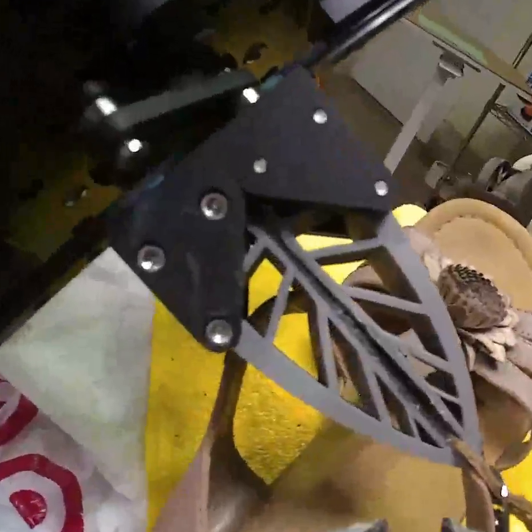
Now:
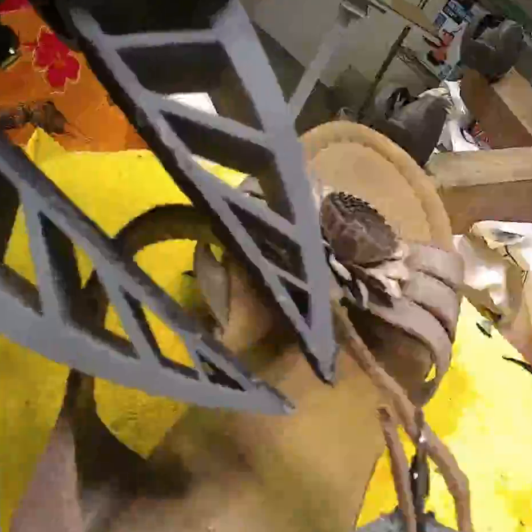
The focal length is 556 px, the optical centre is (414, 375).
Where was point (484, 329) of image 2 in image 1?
out of view
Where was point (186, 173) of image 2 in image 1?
moved
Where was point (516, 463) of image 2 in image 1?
out of view
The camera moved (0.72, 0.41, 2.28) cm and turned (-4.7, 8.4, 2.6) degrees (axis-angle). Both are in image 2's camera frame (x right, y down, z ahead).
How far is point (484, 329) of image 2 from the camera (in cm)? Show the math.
Same point in image 1: out of view, so can't triangulate
Estimated depth: about 33.6 cm
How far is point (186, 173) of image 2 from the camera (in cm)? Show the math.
Same point in image 1: it moved, so can't triangulate
Estimated depth: about 10.4 cm
